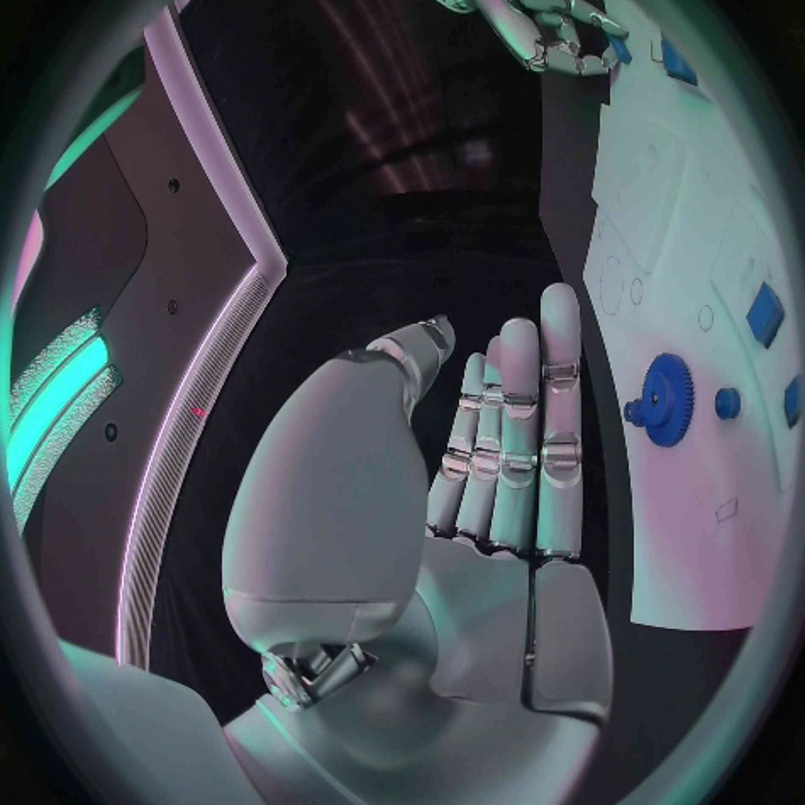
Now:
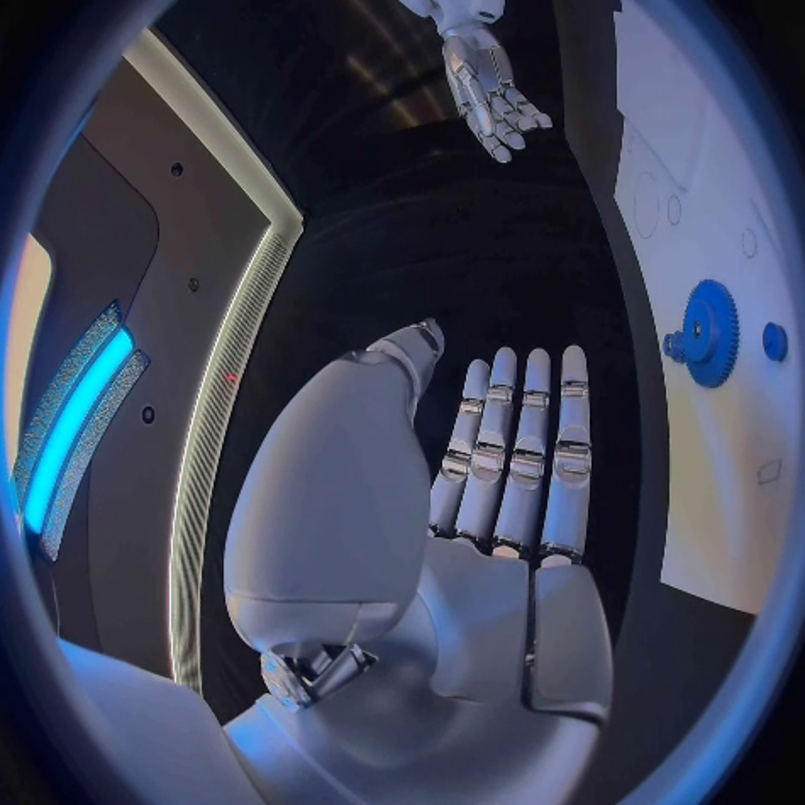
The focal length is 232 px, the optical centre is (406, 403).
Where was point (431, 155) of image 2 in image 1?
[415, 221]
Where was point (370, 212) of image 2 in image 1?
[351, 269]
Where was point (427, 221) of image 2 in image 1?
[405, 286]
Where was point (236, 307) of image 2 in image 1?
[211, 340]
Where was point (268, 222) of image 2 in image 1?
[253, 261]
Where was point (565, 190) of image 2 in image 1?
[538, 266]
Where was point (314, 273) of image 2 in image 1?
[291, 321]
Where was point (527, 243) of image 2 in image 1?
[499, 317]
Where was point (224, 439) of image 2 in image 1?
[185, 475]
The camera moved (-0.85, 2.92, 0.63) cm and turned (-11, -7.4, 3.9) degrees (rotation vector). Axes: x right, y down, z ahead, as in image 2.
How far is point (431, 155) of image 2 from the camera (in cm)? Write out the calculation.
Same point in image 1: (415, 221)
Lens distortion: too large to triangulate
Depth ≈ 97.1 cm
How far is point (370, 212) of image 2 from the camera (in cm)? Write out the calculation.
Same point in image 1: (351, 269)
Lens distortion: too large to triangulate
Depth ≈ 111.5 cm
